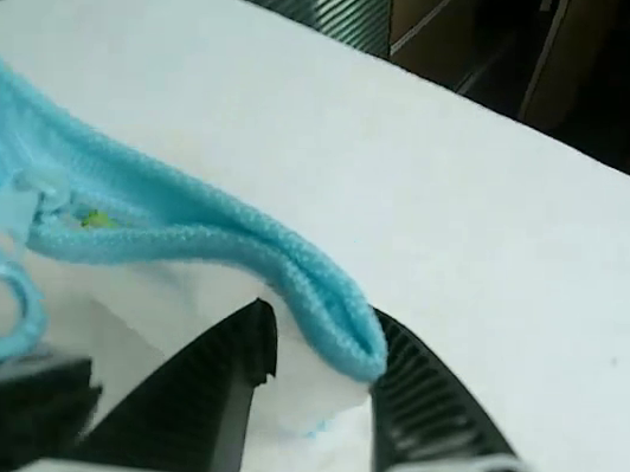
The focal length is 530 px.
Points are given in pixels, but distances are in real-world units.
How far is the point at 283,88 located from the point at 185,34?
106 millimetres

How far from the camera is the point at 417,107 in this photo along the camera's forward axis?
397 millimetres

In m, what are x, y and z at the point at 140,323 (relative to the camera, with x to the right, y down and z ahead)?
(-0.097, 0.049, 0.301)

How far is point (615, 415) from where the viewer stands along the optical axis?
0.277 meters

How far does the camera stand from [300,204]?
1.155 ft

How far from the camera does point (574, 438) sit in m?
0.272

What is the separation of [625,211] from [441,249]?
126mm

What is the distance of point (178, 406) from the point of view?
9.8 cm

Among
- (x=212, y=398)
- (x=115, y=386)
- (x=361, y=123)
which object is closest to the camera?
(x=212, y=398)

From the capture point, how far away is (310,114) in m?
0.397

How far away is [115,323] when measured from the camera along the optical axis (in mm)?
302

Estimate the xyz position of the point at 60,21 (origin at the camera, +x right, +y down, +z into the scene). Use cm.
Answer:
(-21.4, -18.1, 46.0)

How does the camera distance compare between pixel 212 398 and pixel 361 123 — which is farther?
pixel 361 123

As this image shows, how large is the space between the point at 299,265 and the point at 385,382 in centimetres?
4.2

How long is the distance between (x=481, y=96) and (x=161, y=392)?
1574 millimetres

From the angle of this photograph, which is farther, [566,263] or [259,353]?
[566,263]

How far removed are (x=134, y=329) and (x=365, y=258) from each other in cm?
14.0

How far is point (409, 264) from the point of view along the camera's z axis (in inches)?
12.84

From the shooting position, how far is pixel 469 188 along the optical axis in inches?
14.00

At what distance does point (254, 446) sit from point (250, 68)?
11.26 inches

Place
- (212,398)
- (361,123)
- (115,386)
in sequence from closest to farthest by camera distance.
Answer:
(212,398)
(115,386)
(361,123)

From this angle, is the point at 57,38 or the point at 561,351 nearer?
the point at 561,351

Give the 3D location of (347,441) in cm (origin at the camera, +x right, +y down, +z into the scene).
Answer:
(1.7, 10.5, 27.1)
